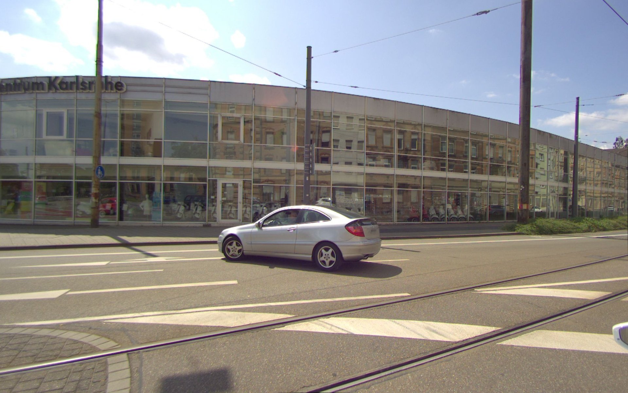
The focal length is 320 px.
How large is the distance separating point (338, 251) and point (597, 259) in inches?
268

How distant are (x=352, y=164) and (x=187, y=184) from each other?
21.2 m

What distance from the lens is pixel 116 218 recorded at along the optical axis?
15941 millimetres

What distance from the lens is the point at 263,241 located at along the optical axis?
25.4ft

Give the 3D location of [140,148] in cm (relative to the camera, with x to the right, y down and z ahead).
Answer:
(-1048, -286, 1918)

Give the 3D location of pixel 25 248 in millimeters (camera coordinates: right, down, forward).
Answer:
(-8360, 1352, 9244)

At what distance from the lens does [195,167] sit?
17520mm

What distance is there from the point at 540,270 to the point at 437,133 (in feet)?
61.9

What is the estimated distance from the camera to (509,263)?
7.46m

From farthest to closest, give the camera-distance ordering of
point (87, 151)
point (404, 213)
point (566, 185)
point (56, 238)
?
point (566, 185) > point (404, 213) > point (87, 151) > point (56, 238)

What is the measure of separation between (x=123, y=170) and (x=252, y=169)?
6.77 meters

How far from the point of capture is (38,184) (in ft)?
58.2

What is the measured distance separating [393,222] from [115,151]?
14.8 meters

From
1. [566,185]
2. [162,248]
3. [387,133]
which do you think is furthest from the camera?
[566,185]

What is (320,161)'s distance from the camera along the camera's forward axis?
1752cm

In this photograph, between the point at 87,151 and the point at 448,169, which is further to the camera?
the point at 448,169

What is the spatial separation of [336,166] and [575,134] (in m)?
25.4

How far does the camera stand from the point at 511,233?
14915 millimetres

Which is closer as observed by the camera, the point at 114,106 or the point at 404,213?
the point at 114,106

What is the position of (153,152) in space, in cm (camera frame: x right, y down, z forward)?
(-807, -221, 1593)

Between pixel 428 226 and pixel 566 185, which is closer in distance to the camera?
pixel 428 226

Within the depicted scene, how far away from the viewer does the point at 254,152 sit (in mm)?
16724

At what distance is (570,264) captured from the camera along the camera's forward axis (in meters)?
7.44
